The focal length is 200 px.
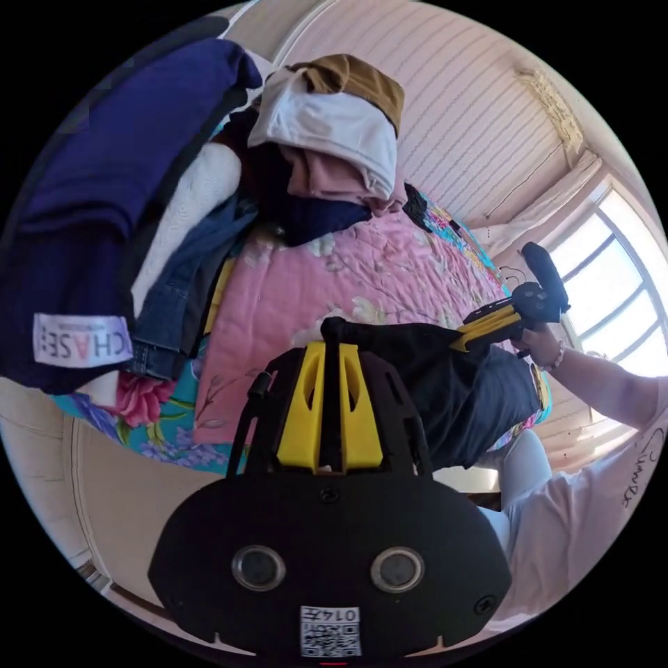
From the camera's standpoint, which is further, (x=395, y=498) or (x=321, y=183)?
(x=321, y=183)

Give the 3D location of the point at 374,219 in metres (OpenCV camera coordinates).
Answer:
(0.107, -0.344, 0.486)

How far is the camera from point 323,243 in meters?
0.334

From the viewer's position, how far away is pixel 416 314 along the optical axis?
1.178ft

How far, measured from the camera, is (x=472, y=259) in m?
0.998

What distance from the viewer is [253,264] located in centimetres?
24.1

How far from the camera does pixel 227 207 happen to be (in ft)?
0.615

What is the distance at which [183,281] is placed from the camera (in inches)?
6.20

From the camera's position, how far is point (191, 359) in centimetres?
17.3

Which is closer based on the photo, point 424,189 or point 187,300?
point 187,300

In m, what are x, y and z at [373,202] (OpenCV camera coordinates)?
(0.068, -0.251, 0.300)

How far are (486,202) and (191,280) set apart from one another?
2.612 meters

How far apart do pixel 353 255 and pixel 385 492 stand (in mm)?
380

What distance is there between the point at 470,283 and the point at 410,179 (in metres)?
1.494

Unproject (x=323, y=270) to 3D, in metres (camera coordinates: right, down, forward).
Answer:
(-0.019, -0.110, 0.291)

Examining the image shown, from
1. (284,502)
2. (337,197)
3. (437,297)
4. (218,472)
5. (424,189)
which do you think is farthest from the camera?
(424,189)

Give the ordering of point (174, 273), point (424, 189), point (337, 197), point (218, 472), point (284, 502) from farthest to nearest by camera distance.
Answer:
1. point (424, 189)
2. point (337, 197)
3. point (218, 472)
4. point (174, 273)
5. point (284, 502)

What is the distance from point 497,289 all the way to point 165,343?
1.597m

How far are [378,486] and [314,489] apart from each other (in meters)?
0.018

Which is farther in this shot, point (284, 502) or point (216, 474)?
point (216, 474)

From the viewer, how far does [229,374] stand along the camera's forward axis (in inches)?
7.08

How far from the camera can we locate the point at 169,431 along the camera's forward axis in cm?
15.3

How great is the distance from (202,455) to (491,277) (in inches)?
67.99
